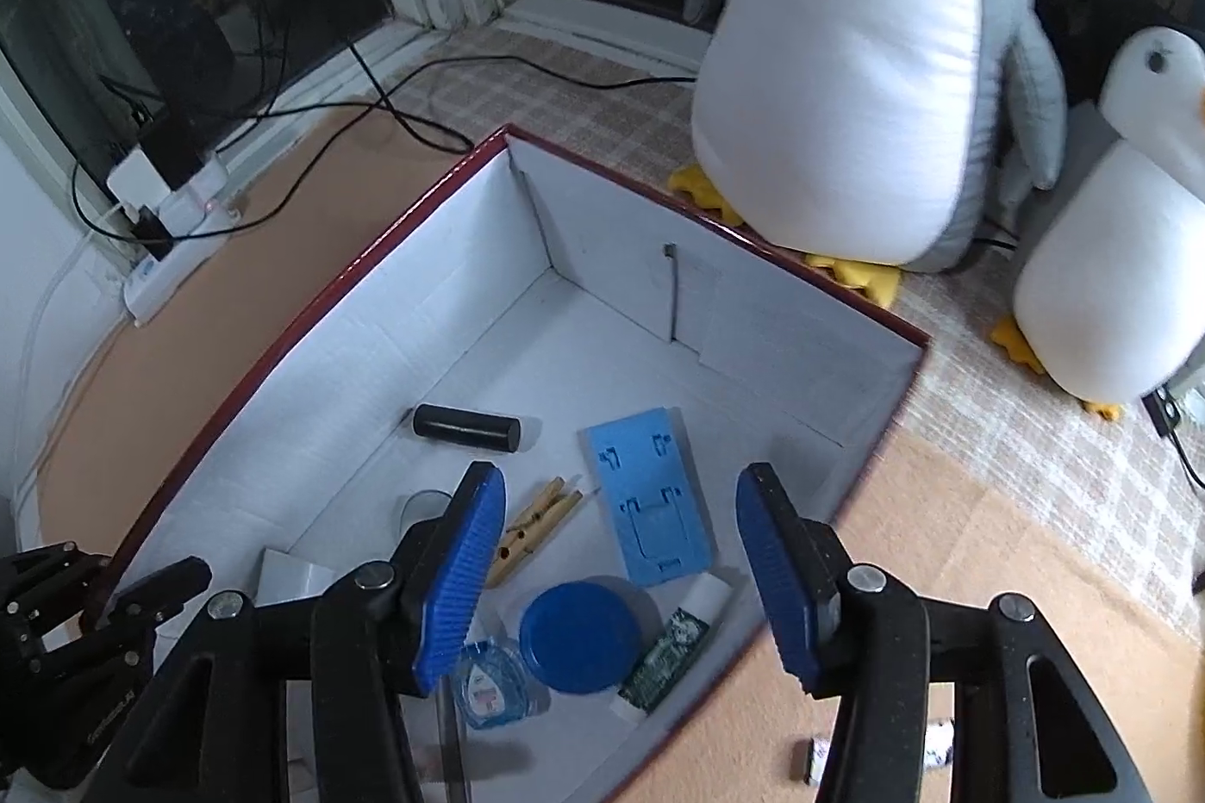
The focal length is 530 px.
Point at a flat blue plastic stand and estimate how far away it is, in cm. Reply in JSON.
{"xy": [648, 497], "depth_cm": 22.3}
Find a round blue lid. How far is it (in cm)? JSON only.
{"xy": [581, 635], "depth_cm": 19.0}
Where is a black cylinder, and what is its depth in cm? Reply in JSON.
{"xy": [466, 427], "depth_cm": 24.0}
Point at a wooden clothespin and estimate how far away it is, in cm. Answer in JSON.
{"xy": [534, 527], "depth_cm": 21.7}
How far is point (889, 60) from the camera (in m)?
0.173
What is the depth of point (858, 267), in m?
0.275
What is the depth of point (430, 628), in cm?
6.7
